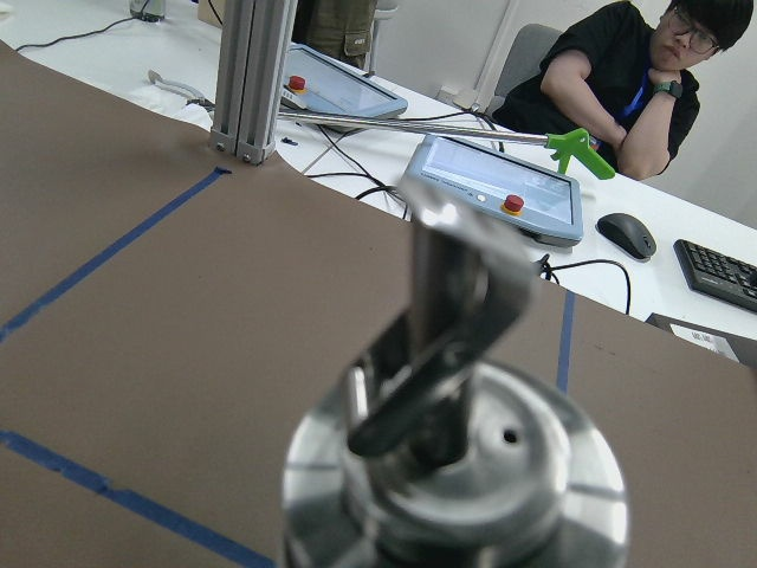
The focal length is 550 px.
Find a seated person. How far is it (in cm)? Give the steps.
Position in the image: (626, 83)
Endpoints: (567, 29), (699, 103)
Span in the image = √((699 - 567)² + (103 - 29)²) = 151 px
True span ≈ 42.5 cm
Depth = focal length · true span / span in the image = 550 · 42.5 / 151 = 154.8 cm
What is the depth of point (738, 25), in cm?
139.5
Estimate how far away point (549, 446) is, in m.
0.187
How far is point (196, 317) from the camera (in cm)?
42.9
